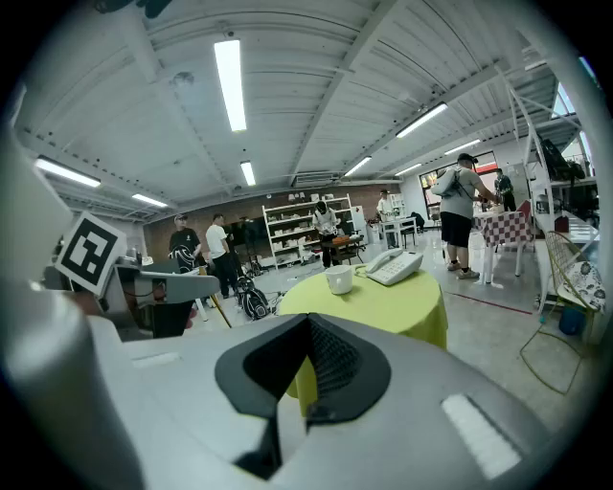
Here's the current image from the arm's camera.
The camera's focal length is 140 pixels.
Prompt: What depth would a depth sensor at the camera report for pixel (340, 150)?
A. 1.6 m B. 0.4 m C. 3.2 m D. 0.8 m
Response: C. 3.2 m

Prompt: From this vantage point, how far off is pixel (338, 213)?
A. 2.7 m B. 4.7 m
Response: B. 4.7 m

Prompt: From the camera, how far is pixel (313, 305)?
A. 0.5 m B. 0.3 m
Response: A. 0.5 m

